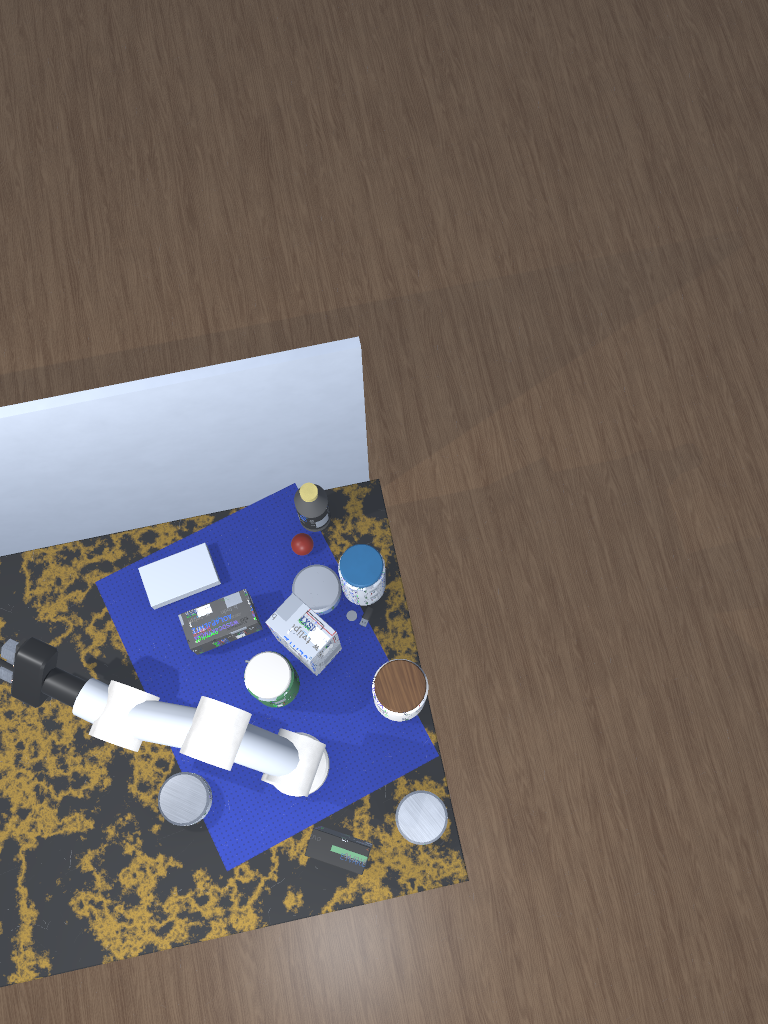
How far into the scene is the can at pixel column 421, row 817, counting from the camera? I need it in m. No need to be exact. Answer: 1.7 meters
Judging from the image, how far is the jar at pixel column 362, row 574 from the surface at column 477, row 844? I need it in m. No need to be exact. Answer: 1.0 meters
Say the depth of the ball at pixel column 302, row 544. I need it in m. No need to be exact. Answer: 1.8 meters
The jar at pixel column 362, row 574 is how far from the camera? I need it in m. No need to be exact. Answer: 1.6 meters
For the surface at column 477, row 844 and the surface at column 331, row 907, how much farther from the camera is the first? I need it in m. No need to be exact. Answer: 0.7 meters
